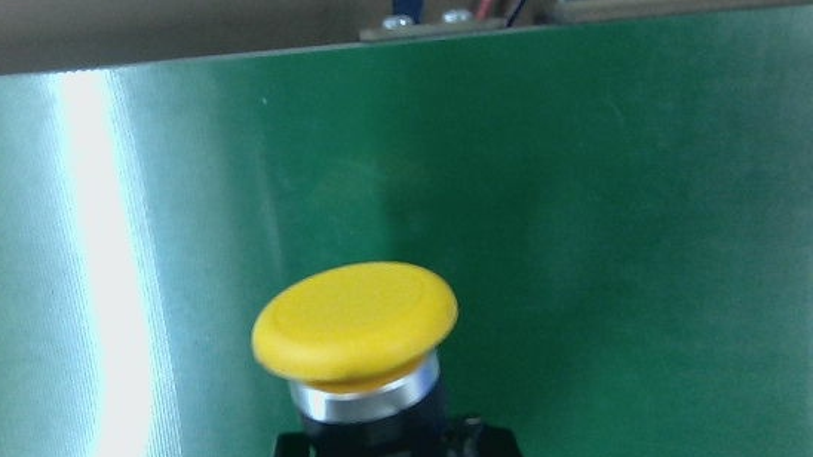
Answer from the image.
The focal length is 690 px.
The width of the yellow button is 4 centimeters.
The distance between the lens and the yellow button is 14 centimeters.
